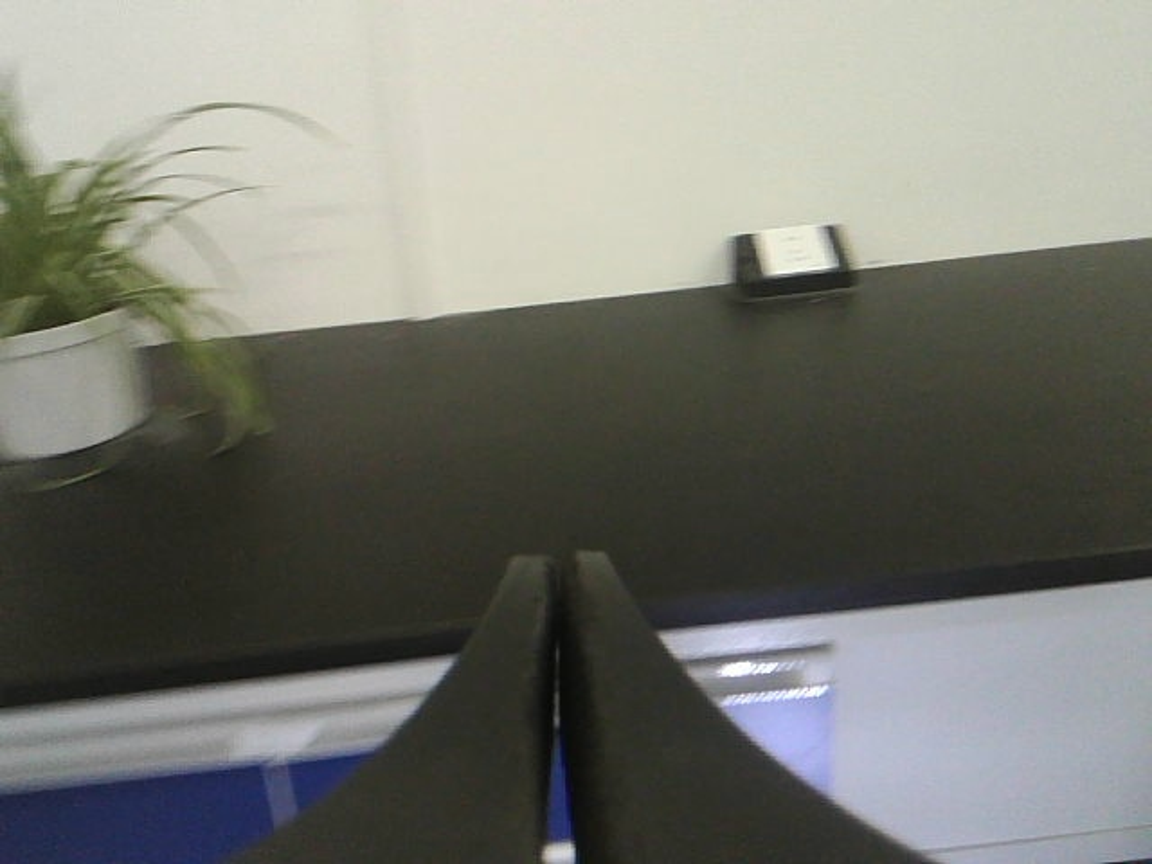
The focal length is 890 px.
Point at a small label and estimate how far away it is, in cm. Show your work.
Pixel: (794, 251)
Edges: (758, 254), (833, 246)
Span in pixels = √((833 - 758)² + (254 - 246)²) = 75 px
Real span ≈ 9.6 cm
Distance = focal length · real span / span in pixels = 890 · 9.6 / 75 = 113.9 cm
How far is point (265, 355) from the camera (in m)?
1.115
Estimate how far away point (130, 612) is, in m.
0.617
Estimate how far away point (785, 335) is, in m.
0.984
